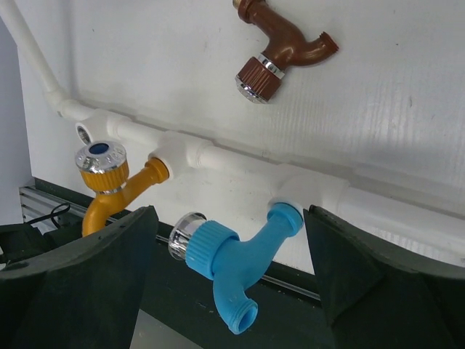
1. Which way — left or right — should the gripper slide to line up with the orange faucet at (100, 161)? Answer in JSON.
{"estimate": "left"}
2. Can you confirm whether the gripper is to the right of the brown faucet at (288, 50)? Answer in JSON.
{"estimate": false}
3. Vertically in the image, from the orange faucet at (100, 161) to the brown faucet at (288, 50): up or down? Answer in JSON.
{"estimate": "up"}
